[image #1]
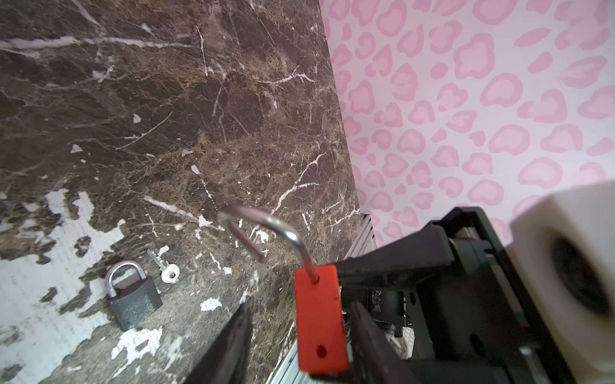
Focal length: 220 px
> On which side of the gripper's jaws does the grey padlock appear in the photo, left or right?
Left
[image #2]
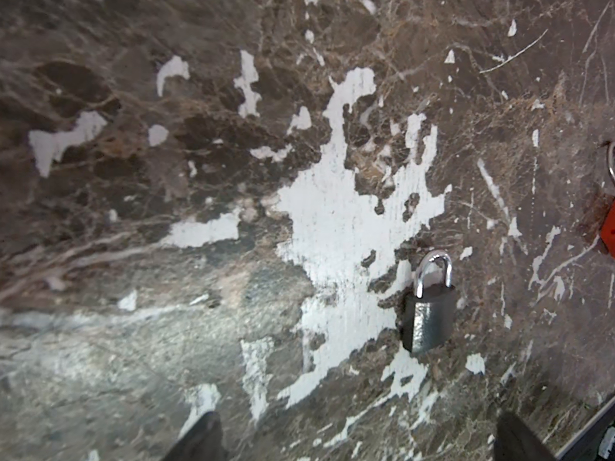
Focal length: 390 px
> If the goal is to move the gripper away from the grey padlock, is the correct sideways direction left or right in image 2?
Left
